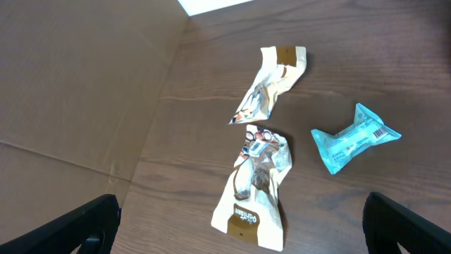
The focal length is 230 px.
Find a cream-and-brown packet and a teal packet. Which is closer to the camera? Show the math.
Cream-and-brown packet: at (246, 215), depth ~ 42.1 cm
Teal packet: at (368, 133), depth ~ 37.6 cm
Comparison: 37.6 < 42.1
Closer to the camera: teal packet
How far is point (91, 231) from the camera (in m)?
0.08
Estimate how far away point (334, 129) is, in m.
0.44
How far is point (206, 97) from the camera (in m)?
0.62
